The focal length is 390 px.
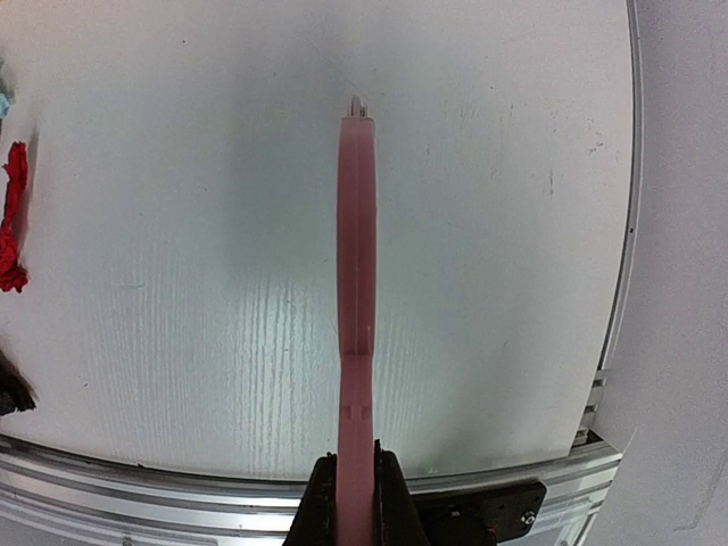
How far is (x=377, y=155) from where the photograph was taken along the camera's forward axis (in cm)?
24.0

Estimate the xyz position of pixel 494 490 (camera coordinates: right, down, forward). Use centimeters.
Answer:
(12.4, 19.5, 30.0)

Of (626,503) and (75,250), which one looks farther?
(626,503)

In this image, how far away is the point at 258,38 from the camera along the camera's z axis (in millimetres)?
214

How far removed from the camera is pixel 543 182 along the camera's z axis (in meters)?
0.263

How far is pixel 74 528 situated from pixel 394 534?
363 millimetres

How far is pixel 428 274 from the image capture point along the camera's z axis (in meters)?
0.260

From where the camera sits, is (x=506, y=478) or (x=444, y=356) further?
(x=506, y=478)

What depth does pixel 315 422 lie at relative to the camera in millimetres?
267

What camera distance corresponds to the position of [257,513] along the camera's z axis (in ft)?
0.861

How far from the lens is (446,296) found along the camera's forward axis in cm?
26.5

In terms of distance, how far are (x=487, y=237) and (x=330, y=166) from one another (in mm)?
118

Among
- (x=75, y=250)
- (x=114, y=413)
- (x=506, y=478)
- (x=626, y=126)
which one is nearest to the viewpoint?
(x=75, y=250)

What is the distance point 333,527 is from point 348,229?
71 millimetres

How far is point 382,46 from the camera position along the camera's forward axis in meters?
0.228

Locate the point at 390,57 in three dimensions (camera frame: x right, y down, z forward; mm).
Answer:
(23, -142, 230)

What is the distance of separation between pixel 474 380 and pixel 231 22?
1.009ft

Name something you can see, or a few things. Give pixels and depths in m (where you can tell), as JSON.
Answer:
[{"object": "pink brush", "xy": [356, 284], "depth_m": 0.101}, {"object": "metal rail", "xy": [171, 484], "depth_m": 0.250}, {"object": "red scrap", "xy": [10, 215]}]
